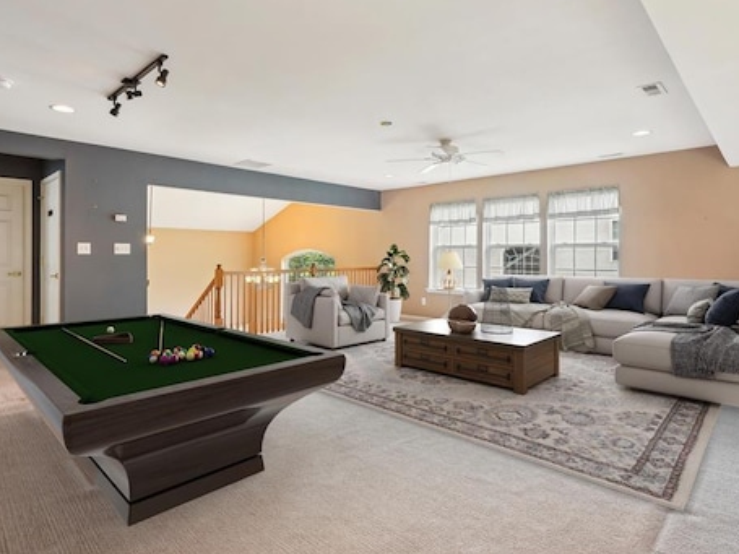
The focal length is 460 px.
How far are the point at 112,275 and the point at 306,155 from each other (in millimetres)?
2784

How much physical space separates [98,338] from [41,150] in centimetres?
349

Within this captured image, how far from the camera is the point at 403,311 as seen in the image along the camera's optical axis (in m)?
8.86

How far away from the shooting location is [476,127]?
4.65 metres

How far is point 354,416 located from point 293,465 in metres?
0.84

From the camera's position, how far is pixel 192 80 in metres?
3.34

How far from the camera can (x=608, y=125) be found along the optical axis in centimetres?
462

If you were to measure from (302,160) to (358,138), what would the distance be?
129 cm

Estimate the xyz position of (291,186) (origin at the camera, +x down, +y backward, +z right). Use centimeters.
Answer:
(-148, -731, -127)

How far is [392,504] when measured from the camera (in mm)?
2183

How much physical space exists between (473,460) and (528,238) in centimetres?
527

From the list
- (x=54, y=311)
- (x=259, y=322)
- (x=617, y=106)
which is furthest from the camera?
(x=259, y=322)

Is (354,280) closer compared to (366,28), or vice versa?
(366,28)

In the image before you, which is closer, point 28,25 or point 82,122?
point 28,25

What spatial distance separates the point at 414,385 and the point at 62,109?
4007 millimetres

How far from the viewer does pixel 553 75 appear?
10.9 ft

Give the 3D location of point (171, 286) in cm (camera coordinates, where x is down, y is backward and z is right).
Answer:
(21, -1014, -447)

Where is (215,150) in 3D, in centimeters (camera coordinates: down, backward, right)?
(-158, -554, -192)

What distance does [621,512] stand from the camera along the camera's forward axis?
213cm

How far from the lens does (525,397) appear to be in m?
3.76

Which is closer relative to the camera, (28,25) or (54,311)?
(28,25)

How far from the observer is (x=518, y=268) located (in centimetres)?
739

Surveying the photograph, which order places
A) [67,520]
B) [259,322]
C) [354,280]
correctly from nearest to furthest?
1. [67,520]
2. [259,322]
3. [354,280]
